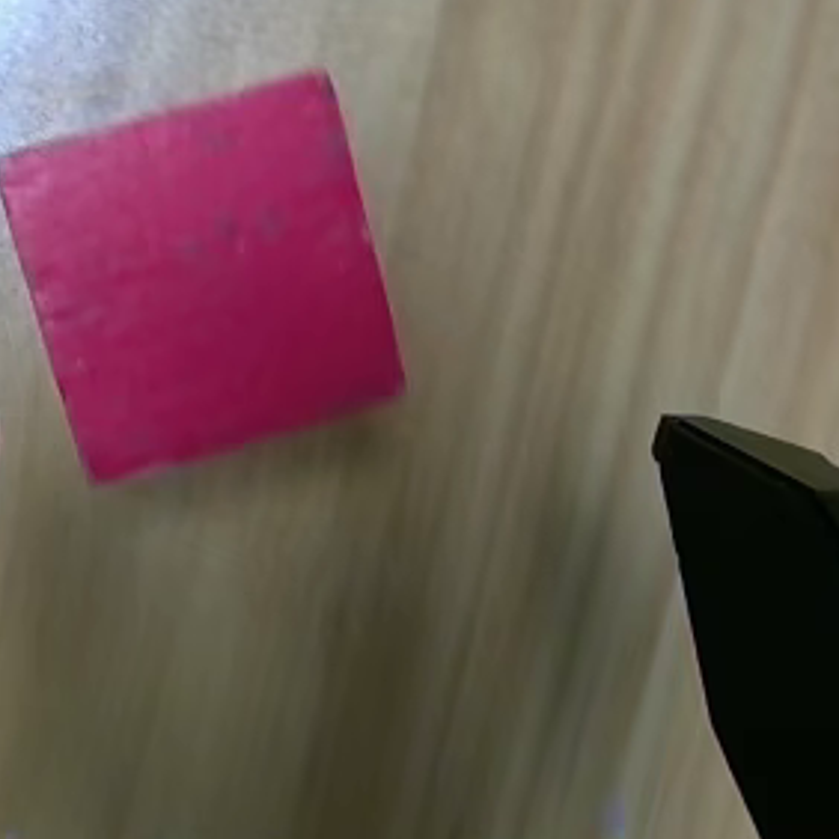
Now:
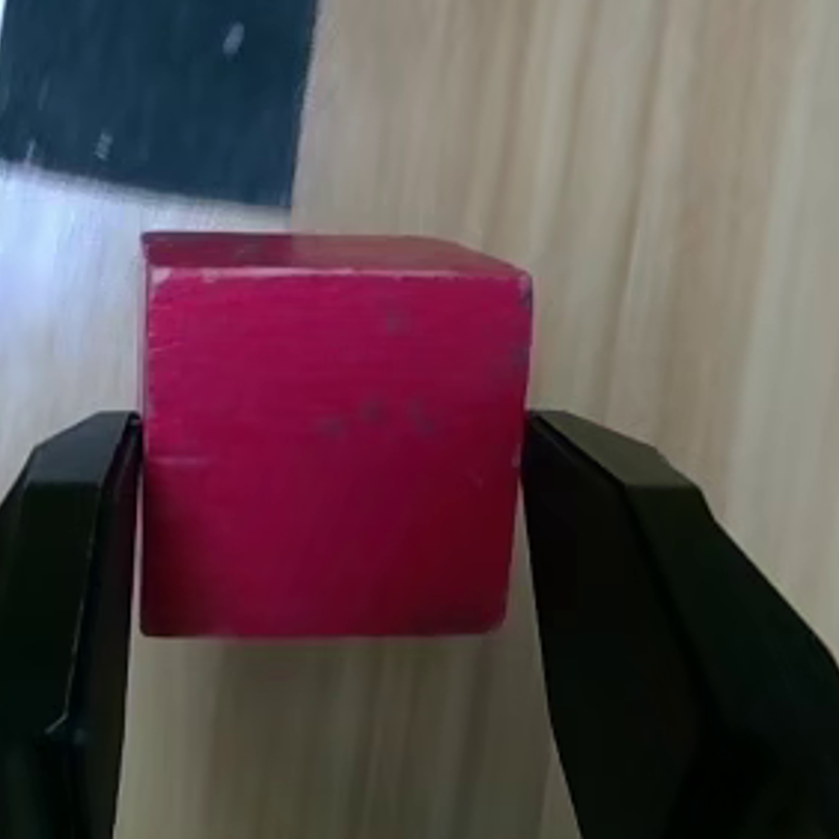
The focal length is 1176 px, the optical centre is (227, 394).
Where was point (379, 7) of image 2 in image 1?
out of view
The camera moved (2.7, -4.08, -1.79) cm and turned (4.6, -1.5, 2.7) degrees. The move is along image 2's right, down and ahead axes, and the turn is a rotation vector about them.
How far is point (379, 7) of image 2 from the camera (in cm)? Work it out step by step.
In image 1: out of view, so can't triangulate
Depth by eye: about 17.7 cm
